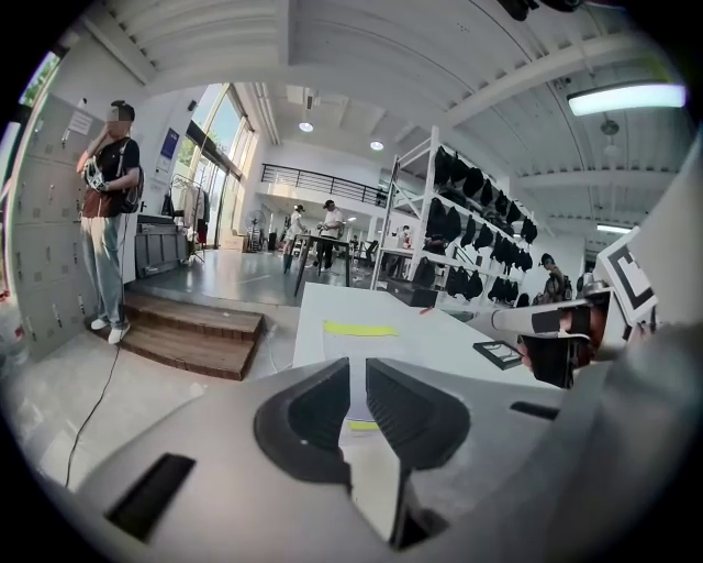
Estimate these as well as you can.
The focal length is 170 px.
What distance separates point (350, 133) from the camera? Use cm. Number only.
476.7
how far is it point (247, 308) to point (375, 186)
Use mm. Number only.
6303
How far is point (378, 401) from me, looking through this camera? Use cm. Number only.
9.2
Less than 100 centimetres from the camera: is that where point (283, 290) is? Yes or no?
no
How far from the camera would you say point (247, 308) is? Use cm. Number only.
141.6
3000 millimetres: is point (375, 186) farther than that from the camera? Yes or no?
yes
